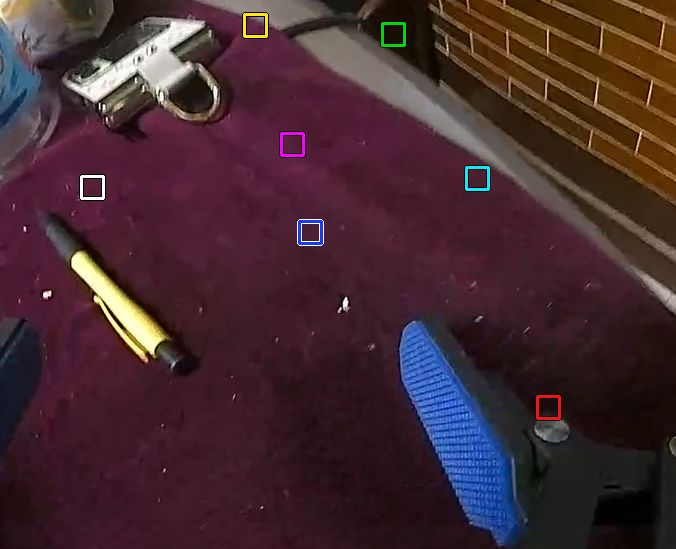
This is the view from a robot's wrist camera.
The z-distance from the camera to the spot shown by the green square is 39.4 inches.
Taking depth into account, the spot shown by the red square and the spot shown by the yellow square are 9.2 inches apart.
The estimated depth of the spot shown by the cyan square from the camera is 7.1 inches.
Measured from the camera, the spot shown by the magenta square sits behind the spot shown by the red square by 2.7 inches.
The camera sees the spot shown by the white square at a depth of 9.5 inches.
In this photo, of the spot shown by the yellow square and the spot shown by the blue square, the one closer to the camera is the spot shown by the blue square.
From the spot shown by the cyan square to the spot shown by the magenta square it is 3.1 inches.
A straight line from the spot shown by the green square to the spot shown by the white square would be 36.1 inches long.
